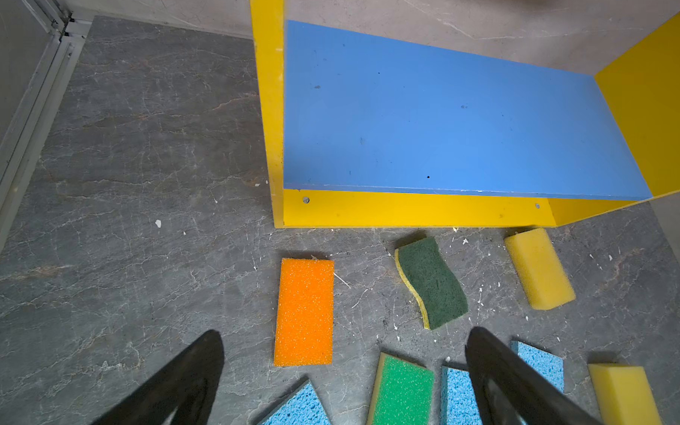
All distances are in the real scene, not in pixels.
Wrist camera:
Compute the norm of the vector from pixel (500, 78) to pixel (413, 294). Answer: 309 mm.
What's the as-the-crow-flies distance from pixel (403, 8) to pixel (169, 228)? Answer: 509 mm.
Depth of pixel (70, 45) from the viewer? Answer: 392 mm.
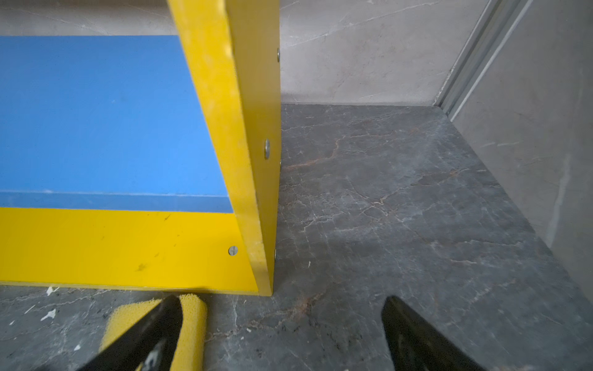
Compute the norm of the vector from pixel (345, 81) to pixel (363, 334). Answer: 382 mm.
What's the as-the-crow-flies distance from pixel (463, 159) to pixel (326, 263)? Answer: 268 mm.
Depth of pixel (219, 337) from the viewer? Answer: 179 mm.
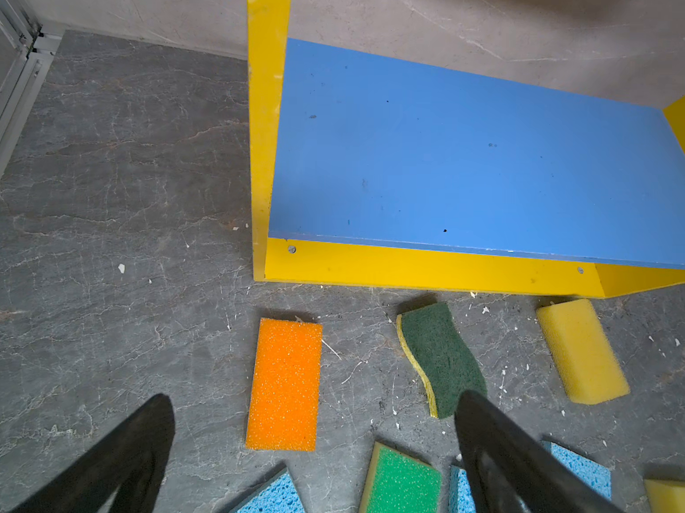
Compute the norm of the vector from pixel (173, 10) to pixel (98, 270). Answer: 360 mm.
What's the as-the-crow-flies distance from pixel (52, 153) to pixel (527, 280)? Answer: 636 mm.
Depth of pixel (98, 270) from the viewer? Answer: 307 mm.
